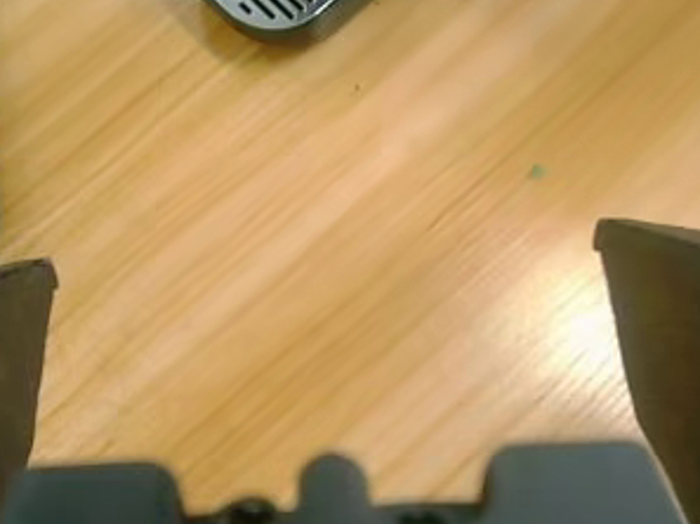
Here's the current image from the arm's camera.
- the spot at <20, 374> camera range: 10 centimetres
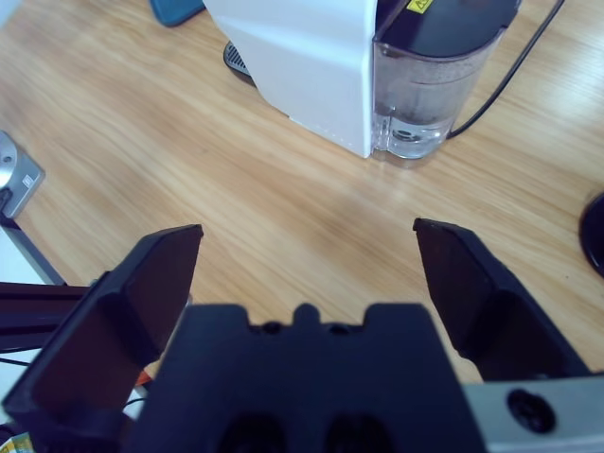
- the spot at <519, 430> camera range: 4 centimetres
